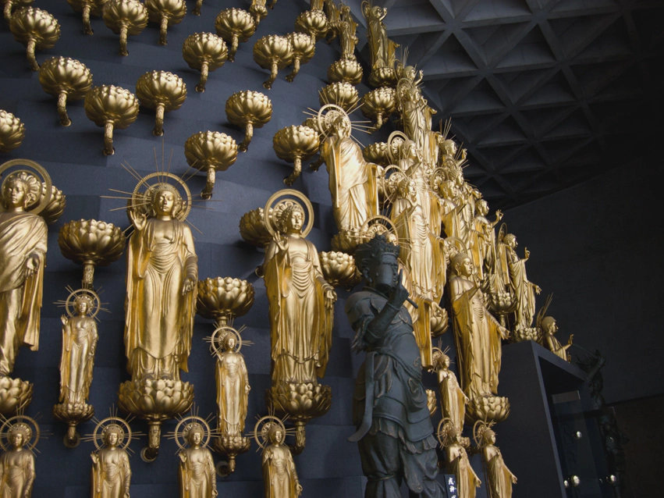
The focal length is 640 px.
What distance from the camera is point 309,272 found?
5.62 meters

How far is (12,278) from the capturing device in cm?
474

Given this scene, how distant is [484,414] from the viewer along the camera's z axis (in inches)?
263

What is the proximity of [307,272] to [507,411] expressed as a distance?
9.39 feet

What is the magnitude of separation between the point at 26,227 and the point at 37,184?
1.48 feet

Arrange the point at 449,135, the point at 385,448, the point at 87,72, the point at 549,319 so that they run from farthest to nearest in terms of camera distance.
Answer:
1. the point at 449,135
2. the point at 549,319
3. the point at 87,72
4. the point at 385,448

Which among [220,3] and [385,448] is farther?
[220,3]

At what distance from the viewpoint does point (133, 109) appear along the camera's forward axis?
5938mm

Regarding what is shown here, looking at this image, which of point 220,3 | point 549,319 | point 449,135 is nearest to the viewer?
point 220,3

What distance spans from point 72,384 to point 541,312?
771 centimetres

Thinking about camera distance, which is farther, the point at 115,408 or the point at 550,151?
the point at 550,151

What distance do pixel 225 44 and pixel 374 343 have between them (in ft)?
13.1

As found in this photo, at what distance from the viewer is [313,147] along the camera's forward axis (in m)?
6.68

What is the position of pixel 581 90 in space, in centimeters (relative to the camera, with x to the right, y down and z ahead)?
(480, -304, 1236)

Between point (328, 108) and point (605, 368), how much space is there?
817cm

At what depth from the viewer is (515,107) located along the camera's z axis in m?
12.7

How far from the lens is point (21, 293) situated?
479 centimetres

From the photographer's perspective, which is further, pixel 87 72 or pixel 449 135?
pixel 449 135

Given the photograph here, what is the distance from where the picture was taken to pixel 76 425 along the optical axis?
4.74 m

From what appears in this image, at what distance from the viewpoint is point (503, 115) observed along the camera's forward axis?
12937 mm

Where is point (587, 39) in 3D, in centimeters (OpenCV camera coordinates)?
(445, -365, 1120)

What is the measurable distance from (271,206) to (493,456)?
3.26 m

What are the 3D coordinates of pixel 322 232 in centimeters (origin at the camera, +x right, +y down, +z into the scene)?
(-10, -17, 685)
